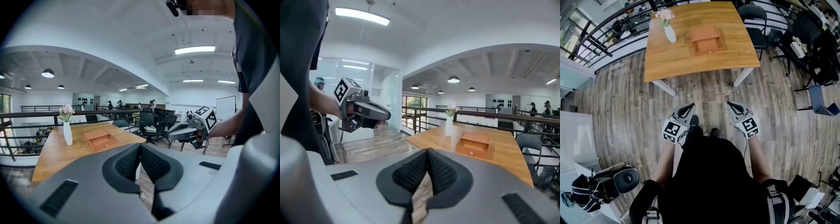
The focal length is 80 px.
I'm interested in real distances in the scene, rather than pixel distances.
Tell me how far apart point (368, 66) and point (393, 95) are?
1436 millimetres

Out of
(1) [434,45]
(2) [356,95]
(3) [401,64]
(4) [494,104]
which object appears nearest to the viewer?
(2) [356,95]

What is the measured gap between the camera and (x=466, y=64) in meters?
3.920

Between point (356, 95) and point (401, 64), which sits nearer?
point (356, 95)

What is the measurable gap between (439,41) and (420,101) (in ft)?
17.342

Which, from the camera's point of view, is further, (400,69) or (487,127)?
(400,69)

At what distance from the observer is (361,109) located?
19.3 cm

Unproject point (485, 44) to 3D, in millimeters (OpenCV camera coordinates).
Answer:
(1220, -1281, 925)

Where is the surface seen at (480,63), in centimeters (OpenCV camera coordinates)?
(357.7, -290.6, 352.6)

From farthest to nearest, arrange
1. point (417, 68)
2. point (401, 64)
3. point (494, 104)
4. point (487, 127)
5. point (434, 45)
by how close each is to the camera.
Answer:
point (494, 104) > point (401, 64) > point (417, 68) > point (434, 45) > point (487, 127)

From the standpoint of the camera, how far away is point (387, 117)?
0.716 ft

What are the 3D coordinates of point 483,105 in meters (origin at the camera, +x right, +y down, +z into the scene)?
(4.855, -0.458, 5.015)

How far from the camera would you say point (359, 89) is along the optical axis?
222 millimetres

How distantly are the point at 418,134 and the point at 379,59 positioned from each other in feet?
9.858

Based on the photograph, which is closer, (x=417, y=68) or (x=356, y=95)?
(x=356, y=95)

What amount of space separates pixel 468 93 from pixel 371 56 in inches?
259.57

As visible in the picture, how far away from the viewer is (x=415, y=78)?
20.007ft

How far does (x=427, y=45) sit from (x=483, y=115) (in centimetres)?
250.2

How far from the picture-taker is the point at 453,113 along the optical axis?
808 mm

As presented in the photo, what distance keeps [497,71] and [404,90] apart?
7.087 meters

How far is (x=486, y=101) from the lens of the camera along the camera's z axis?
16.534ft

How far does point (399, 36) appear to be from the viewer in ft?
7.117

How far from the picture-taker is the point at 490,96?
4954mm
